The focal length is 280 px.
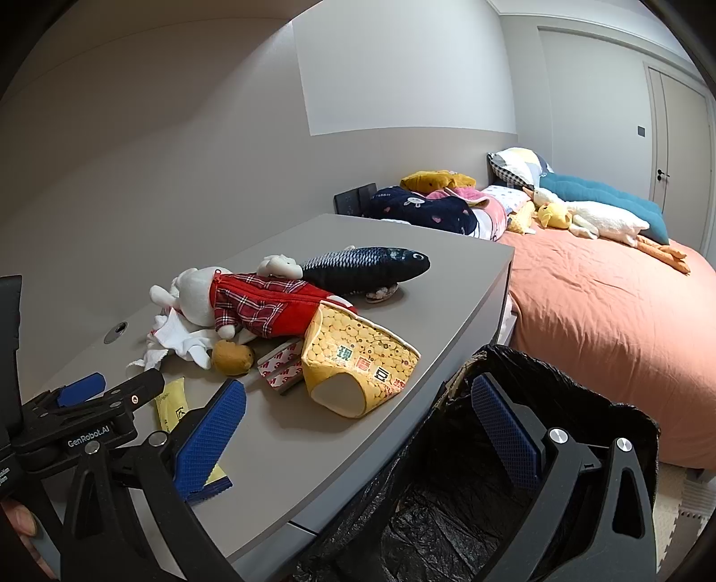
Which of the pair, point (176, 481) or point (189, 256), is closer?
point (176, 481)

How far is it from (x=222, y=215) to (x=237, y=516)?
21.81 inches

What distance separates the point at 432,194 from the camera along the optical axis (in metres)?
0.786

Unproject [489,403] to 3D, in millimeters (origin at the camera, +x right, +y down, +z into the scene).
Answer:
(53, 41, 97)

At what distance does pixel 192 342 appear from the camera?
0.273 metres

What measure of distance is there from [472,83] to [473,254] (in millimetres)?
1541

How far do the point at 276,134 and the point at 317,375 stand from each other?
58.9 centimetres

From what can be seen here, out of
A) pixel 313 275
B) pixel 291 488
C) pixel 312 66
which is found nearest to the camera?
pixel 291 488

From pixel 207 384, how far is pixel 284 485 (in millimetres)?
150

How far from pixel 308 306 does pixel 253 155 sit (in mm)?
455

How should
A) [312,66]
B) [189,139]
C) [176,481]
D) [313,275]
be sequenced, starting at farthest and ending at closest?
[312,66], [189,139], [313,275], [176,481]

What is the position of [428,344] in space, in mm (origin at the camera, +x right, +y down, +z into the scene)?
(71, 44, 271)

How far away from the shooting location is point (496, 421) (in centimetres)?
8.8

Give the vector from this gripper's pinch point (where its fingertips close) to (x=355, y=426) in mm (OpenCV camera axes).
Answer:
(-3, 64, 75)

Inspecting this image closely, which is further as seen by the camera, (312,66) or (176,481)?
(312,66)

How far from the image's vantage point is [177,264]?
0.480 m

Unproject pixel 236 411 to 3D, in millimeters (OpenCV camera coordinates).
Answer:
(-52, 47, 103)

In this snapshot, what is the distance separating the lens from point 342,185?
2.424ft

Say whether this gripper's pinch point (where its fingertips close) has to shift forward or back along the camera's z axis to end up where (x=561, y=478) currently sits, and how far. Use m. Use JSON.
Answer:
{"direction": "back", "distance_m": 0.083}

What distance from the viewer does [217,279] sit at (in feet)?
0.989

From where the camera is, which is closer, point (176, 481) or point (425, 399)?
point (176, 481)

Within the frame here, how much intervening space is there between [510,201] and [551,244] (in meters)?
0.377

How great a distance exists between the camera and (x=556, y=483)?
4.5cm

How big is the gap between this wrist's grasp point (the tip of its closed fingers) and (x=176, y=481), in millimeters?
94

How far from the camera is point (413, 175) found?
34.18 inches

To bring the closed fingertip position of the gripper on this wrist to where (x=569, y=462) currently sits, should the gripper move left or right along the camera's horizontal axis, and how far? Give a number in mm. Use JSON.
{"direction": "right", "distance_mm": 60}

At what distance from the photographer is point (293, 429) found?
20.8cm
